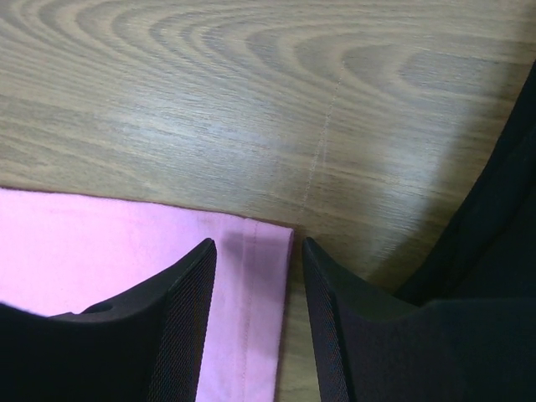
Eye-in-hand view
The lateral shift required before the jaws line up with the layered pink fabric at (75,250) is 10 centimetres left.
